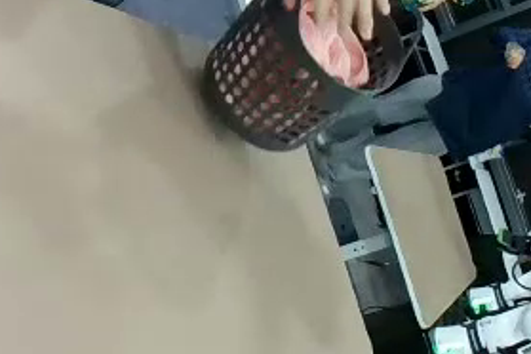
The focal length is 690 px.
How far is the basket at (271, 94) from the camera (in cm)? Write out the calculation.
Actual size ≈ 18.5 cm
Edge pixels: (239, 18), (348, 104)
Apparent size = sqrt((348 - 239)^2 + (104 - 18)^2) = 139 px
Depth = focal length * actual size / apparent size = 690 * 18.5 / 139 = 91.8 cm
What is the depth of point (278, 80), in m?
0.864
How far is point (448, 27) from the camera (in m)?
4.991
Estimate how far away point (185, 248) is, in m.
0.818
